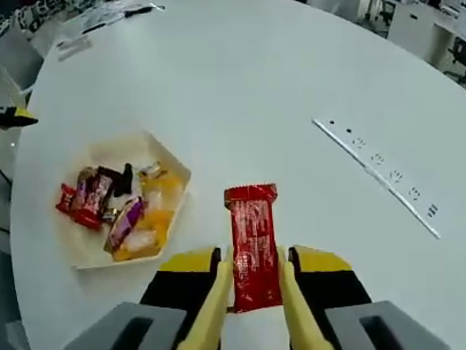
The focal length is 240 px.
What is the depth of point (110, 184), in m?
0.287
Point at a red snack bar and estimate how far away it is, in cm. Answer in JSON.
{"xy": [253, 246], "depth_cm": 13.5}
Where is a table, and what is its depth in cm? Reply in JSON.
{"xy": [272, 85], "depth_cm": 49.3}
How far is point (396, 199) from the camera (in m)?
0.310
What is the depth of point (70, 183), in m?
0.279
